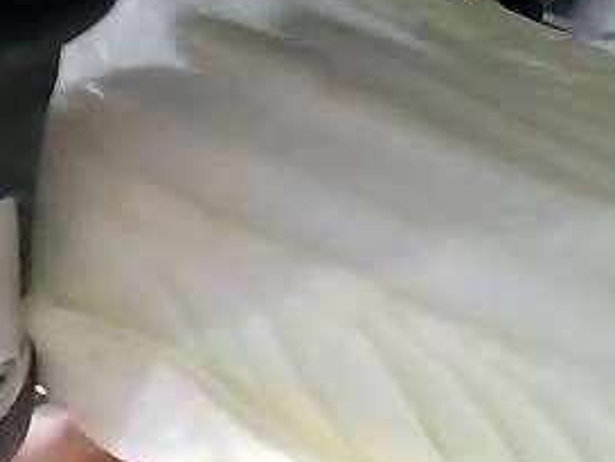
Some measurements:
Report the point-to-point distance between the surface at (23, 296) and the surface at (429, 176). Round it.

approximately 6 cm

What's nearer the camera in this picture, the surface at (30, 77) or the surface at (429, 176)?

the surface at (30, 77)

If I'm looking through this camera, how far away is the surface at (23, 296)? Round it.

approximately 10 cm

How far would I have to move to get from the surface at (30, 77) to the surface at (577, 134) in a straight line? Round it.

approximately 7 cm

